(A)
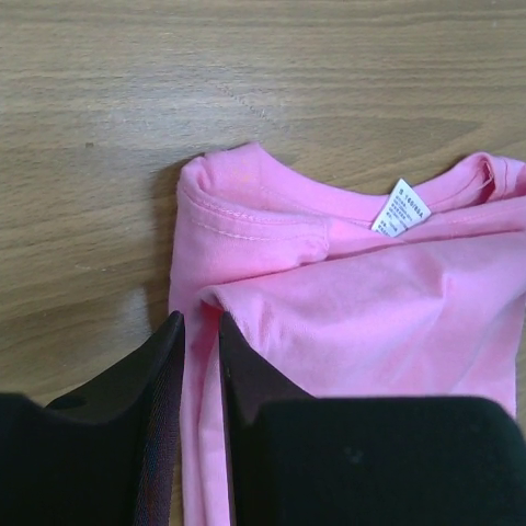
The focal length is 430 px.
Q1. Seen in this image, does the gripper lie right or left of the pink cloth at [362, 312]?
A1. left

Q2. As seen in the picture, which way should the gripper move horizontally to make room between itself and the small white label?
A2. left

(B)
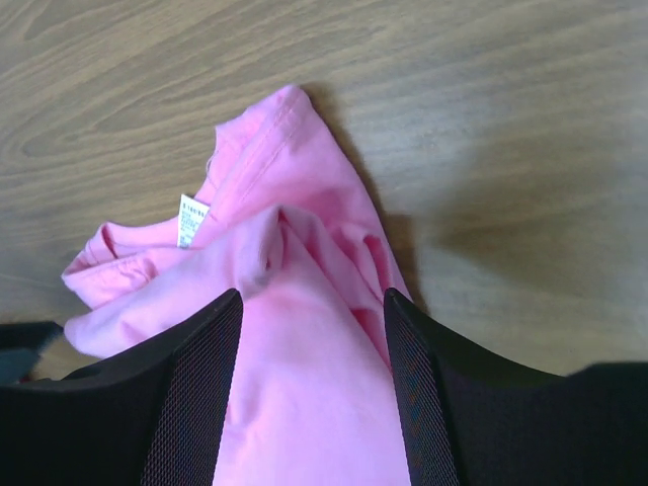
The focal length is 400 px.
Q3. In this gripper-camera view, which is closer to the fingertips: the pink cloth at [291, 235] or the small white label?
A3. pink cloth

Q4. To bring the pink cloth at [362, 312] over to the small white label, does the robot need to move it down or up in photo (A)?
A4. up

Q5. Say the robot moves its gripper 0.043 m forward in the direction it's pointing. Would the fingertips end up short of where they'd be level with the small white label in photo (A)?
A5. yes

